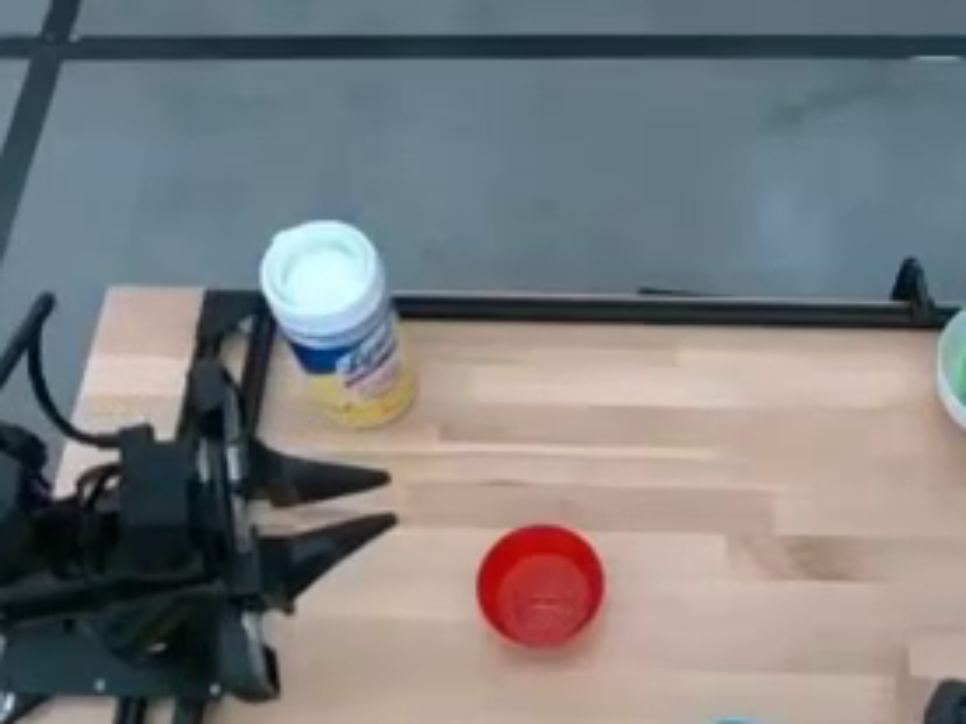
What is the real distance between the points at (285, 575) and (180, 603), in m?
0.385
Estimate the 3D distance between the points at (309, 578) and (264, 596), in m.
0.045
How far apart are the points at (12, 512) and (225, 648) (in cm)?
11.4
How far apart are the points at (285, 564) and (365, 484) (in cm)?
6.2
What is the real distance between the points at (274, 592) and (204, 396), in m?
0.110
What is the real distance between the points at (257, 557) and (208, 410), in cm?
8.6
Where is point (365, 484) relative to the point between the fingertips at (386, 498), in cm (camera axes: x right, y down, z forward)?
-1.2, -0.8, 0.1
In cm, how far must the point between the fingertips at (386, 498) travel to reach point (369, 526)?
2.0
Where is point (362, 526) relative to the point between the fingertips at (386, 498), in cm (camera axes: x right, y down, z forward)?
-1.0, 1.5, -1.3
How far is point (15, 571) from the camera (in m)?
0.532
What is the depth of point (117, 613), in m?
0.894
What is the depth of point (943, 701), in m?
0.868
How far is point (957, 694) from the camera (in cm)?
87.0
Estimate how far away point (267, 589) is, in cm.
56.5
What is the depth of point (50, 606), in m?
0.572
